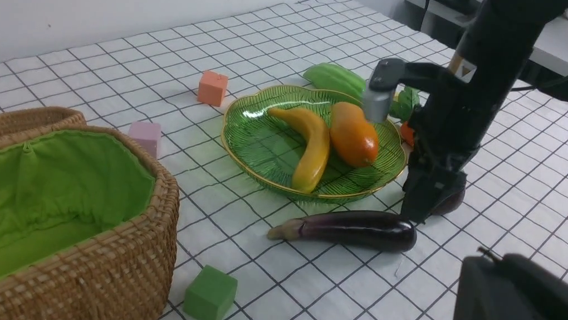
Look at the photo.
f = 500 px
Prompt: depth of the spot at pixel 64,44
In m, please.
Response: 0.862

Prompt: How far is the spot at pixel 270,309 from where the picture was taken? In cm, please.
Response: 49.8

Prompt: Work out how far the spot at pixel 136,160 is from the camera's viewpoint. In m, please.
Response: 0.452

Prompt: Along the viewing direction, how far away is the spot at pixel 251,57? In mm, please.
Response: 946

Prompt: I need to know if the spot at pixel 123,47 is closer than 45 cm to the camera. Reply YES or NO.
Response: NO

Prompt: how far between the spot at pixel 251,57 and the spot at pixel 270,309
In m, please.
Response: 0.564

